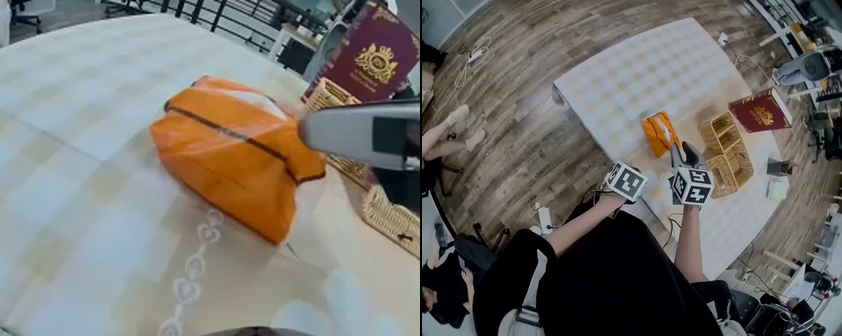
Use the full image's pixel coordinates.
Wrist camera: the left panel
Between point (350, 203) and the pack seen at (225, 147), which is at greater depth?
Point (350, 203)
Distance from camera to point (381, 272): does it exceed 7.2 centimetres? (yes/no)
Yes
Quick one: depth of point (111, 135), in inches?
Roughly 7.8 inches
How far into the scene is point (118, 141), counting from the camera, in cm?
Roughly 19.6 centimetres
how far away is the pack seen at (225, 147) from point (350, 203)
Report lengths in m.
Roughly 0.179 metres
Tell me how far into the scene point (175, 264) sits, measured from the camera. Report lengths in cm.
Roughly 13.1 centimetres
